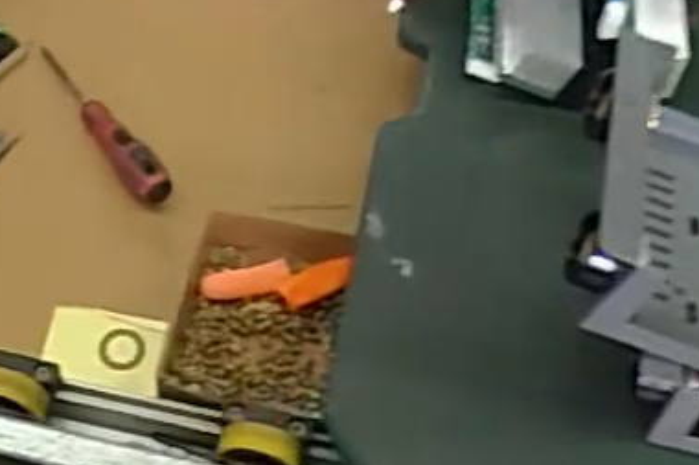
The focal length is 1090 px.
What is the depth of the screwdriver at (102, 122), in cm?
78.4
